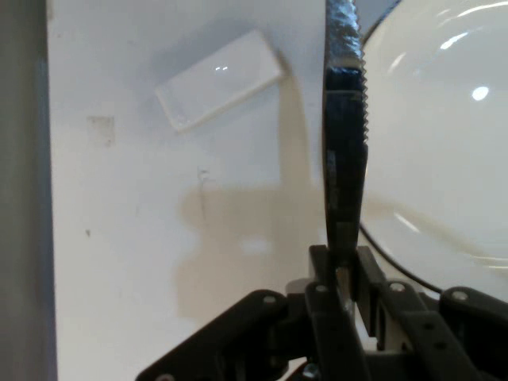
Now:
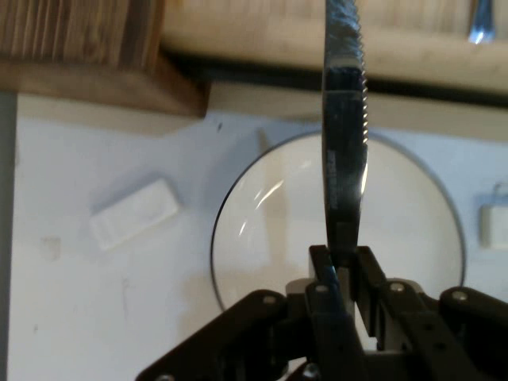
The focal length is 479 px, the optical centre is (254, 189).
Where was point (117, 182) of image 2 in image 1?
[189, 39]
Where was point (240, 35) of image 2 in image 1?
out of view
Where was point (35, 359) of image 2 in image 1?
[89, 271]
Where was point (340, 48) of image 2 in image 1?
moved
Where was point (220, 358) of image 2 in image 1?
on the gripper
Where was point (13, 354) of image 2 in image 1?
[62, 265]
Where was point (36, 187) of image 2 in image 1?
[77, 48]
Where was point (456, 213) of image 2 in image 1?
out of view
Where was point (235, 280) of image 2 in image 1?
hidden
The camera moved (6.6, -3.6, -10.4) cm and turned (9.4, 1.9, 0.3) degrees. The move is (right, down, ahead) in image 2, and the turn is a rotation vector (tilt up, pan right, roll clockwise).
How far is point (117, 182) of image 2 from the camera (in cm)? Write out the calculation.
Match in image 1: (189, 39)
Lens distortion: small
Without the rotation = (189, 39) rotated by (-9.4, -1.9, -0.3) degrees = (175, 122)
Parallax in y = 122 - 182 = -60 px
Pixels from centre = 122 - 189 = -67 px
Depth = (focal length · move down - pixels from centre · move ahead) / parallax = (479 · (-3.6) - (-67) · (-10.4)) / (-60) = (-1724.4 - 696.8) / (-60) = -2421.2 / (-60) = 40.4 cm
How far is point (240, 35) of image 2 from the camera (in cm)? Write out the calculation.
Match in image 1: out of view, so can't triangulate
Estimated depth ≈ 27.5 cm
